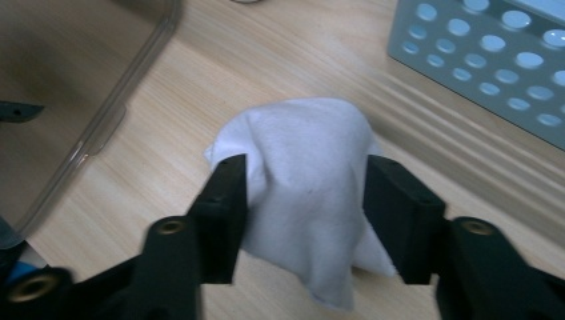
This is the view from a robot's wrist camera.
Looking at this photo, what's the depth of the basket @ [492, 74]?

0.134m

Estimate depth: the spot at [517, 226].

0.154m

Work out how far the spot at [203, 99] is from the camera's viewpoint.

0.199m

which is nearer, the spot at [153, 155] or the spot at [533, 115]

the spot at [533, 115]

